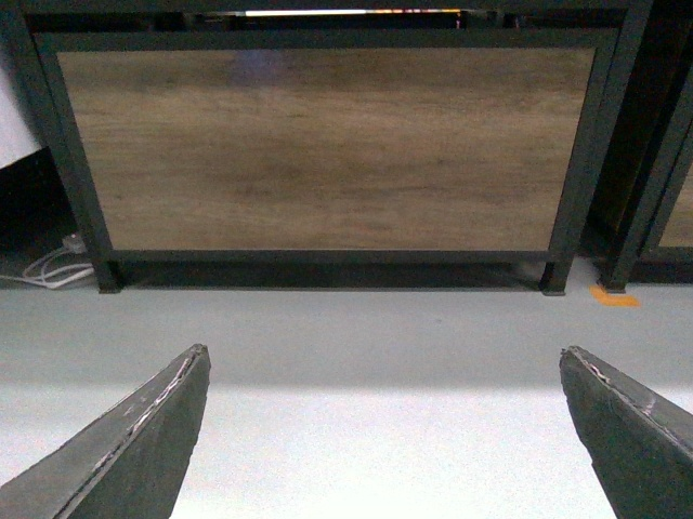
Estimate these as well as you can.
| extra camera distance the surface at 554,261 compared to the surface at 110,118 | 148mm |
| depth of the surface at 61,170 | 848mm |
| Euclidean distance the surface at 465,220 to the surface at 554,261 | 232mm |
| camera depth of the surface at 349,120 | 785mm |
| direct distance the surface at 156,389–the surface at 349,120 | 762mm |
